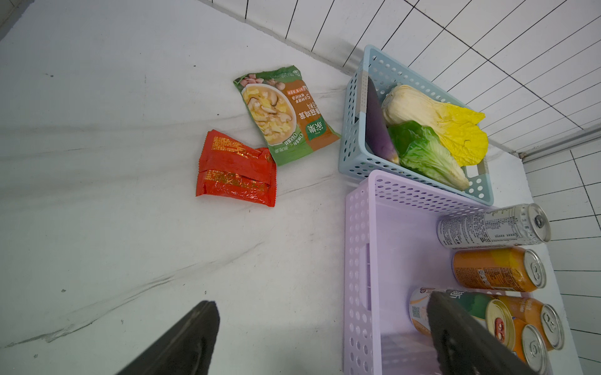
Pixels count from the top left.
Measured across, the crumpled red foil packet at (234, 169) comes to 6.7 cm.
Looking at the white marble tabletop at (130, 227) and the flat green soup packet at (282, 113), the camera sits closer to the white marble tabletop.
The purple aubergine sits 34.6 cm from the camera.
The physical length of the crumpled red foil packet at (234, 169) comes to roughly 9.8 cm.
In camera coordinates, the pale yellow-leafed cabbage has a depth of 38.5 cm.
